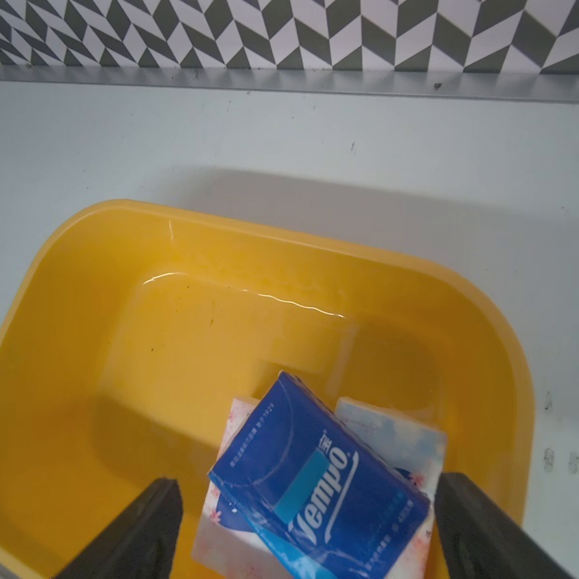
For the fingertips to be even with the dark blue pack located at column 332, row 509, the arm must advance 2 centimetres.
In the gripper's own frame, the dark blue pack's up/down displacement from the approach line is 4 centimetres down.
The side-to-side move that centers the gripper on the dark blue pack is 2 centimetres to the right.
